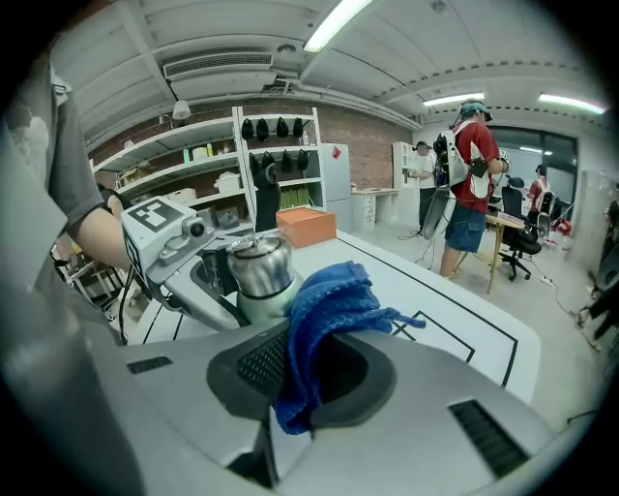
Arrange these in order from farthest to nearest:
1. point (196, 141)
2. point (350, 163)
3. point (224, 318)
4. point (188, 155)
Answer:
point (350, 163)
point (196, 141)
point (188, 155)
point (224, 318)

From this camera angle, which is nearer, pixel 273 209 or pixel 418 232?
pixel 273 209

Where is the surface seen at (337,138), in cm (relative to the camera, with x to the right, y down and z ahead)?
(56.6, -216.5, 248.1)

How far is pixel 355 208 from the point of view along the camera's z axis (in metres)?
2.590

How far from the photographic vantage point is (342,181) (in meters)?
2.133

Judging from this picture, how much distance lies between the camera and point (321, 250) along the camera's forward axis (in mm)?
403

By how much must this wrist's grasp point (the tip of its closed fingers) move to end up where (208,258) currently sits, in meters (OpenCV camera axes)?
(-0.127, -0.038, 0.067)

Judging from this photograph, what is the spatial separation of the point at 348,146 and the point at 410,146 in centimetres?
196.6

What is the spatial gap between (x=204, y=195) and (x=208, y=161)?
0.730 m

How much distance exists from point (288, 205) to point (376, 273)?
196.1 cm

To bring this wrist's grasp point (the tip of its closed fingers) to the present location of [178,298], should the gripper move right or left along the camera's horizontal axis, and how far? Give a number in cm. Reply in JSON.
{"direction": "left", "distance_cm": 11.8}

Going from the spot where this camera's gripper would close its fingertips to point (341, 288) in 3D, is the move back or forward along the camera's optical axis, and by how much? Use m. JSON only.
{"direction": "back", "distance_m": 0.023}

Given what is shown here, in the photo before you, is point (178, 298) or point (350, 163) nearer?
point (178, 298)

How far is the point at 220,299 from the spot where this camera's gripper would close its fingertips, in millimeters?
73

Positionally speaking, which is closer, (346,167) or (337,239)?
(337,239)

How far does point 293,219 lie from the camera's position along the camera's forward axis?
0.475m

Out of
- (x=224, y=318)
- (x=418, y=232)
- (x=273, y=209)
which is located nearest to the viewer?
(x=224, y=318)

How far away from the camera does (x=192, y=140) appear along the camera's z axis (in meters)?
1.417

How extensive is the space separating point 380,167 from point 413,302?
3.905m

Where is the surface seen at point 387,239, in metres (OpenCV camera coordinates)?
(1.325, -0.124, 2.281)

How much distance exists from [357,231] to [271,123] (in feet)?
7.418

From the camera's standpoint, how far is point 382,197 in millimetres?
2794

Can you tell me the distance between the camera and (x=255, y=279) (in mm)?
98

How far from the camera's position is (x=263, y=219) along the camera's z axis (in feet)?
3.753

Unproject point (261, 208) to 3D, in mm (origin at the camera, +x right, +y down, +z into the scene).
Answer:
(-392, -321, 1171)

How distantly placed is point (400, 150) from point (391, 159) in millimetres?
341

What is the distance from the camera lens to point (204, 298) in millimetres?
110
